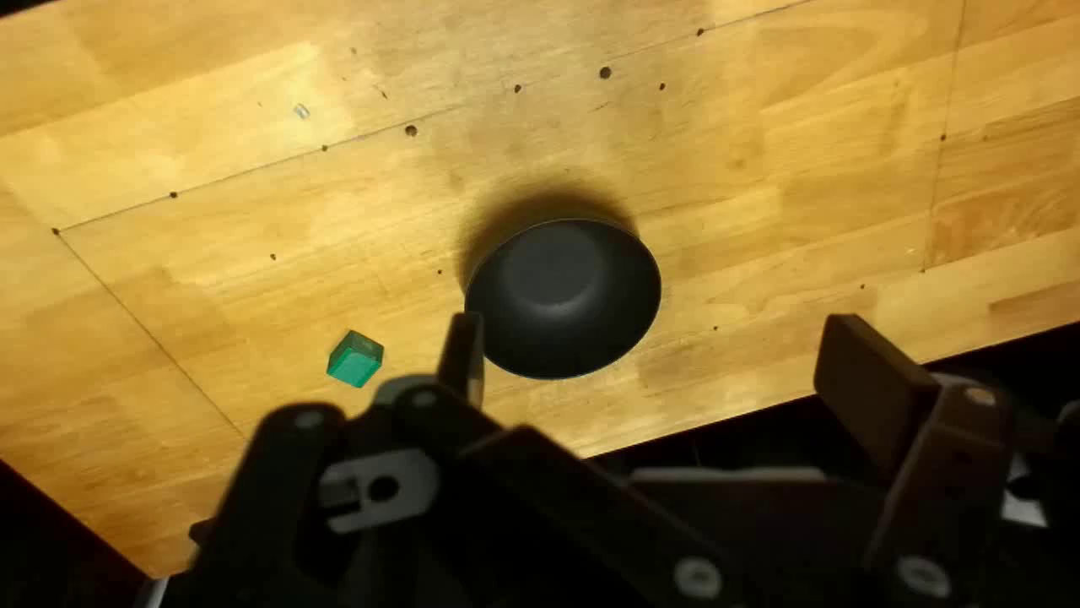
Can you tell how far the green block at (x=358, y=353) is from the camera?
581 millimetres

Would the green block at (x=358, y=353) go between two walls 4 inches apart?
Yep

